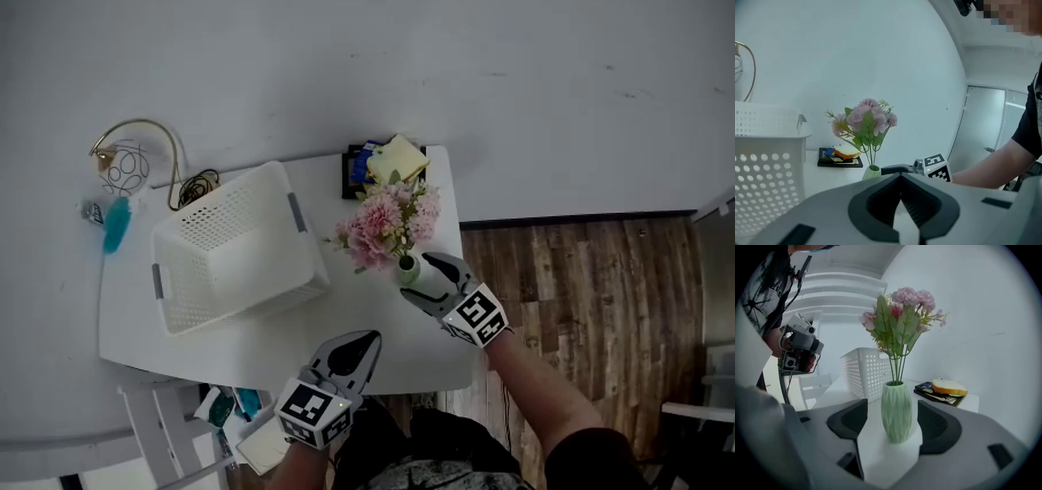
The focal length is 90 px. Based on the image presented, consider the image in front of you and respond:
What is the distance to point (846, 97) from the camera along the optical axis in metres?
0.466

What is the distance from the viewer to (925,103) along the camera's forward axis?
0.863m

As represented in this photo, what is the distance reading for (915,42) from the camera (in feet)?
2.028

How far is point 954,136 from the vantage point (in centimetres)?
174.0

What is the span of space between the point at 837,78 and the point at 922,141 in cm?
95.9

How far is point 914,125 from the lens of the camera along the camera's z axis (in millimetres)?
836

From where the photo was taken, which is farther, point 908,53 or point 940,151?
point 940,151

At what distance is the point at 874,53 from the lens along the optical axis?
0.484m

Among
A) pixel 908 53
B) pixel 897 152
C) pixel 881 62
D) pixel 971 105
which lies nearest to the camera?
pixel 881 62

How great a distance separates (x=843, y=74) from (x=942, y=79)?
1.083m

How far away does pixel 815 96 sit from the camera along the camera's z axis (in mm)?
377

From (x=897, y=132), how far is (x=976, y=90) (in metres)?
2.308

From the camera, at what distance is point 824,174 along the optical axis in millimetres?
289

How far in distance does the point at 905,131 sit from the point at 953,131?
4.810 feet

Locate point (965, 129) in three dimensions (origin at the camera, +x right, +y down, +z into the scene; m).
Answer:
(1.757, 0.152, 1.683)

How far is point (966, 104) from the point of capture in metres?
1.697

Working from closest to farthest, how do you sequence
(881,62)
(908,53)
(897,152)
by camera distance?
(881,62) < (908,53) < (897,152)

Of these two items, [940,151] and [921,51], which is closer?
[921,51]

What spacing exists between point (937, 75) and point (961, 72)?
44.61 inches

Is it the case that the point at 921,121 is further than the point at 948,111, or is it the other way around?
the point at 948,111

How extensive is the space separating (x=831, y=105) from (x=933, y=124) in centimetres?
104.6

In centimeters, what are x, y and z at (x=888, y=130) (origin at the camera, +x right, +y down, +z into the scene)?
(0.2, 5.8, 67.7)

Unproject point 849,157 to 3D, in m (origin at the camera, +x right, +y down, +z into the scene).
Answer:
(-0.181, 0.161, 0.397)
